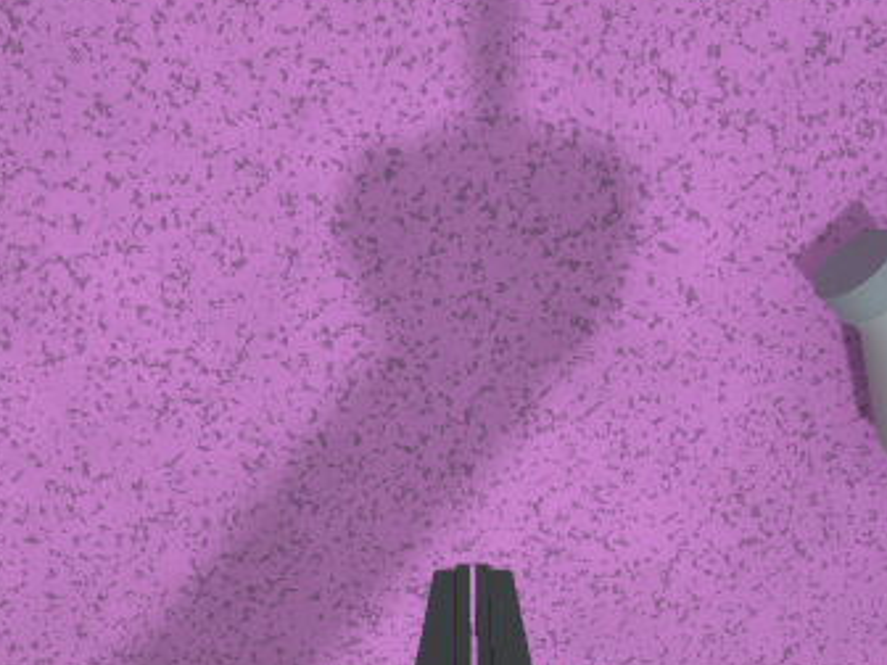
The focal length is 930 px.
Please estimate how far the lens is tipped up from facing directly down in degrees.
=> 16 deg
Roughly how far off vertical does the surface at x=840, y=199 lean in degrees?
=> 90 deg
